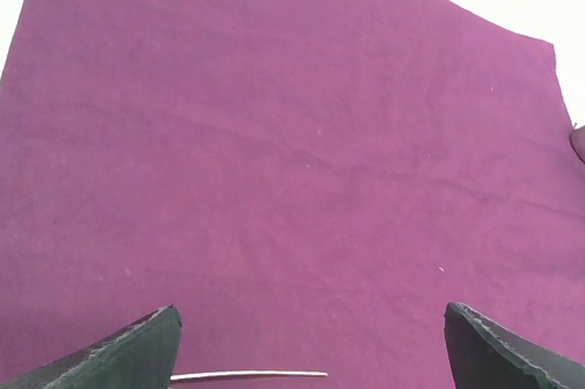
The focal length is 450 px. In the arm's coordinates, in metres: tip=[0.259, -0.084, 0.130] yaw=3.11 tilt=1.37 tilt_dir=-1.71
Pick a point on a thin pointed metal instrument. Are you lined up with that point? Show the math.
Thin pointed metal instrument: at (187, 378)
Where the gripper would land, going straight down: (214, 378)
Error right in the image ≈ -0.014 m
Error up in the image ≈ -0.001 m
Image right, in the arm's axes = (cos(yaw), sin(yaw)) = (cos(3.11), sin(3.11)) = (-1.000, 0.032)
Image up, in the arm's axes = (-sin(yaw), cos(yaw)) = (-0.032, -1.000)
Move = error right × image right + error up × image up = -0.014 × (-1.000, 0.032) + (-0.001) × (-0.032, -1.000) = (0.014, 0.001) m
Target = tip + move = (0.259, -0.084) + (0.014, 0.001) = (0.273, -0.083) m
Distance to move = √(0.014² + 0.001²) = 0.014 m
Lined up (within 0.02 m)? 0.014 < 0.02, so yes
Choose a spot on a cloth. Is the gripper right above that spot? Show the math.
Cloth: at (295, 149)
Where the gripper would land, going straight down: (214, 378)
Error right in the image ≈ 0.040 m
Error up in the image ≈ 0.171 m
Image right, in the arm's axes = (cos(yaw), sin(yaw)) = (cos(3.11), sin(3.11)) = (-1.000, 0.032)
Image up, in the arm's axes = (-sin(yaw), cos(yaw)) = (-0.032, -1.000)
Move = error right × image right + error up × image up = 0.040 × (-1.000, 0.032) + 0.171 × (-0.032, -1.000) = (-0.045, -0.170) m
Target = tip + move = (0.259, -0.084) + (-0.045, -0.170) = (0.214, -0.254) m
Distance to move = √((-0.045)² + (-0.170)²) = 0.176 m
Lined up (within 0.02 m)? 0.176 ≥ 0.02, so no
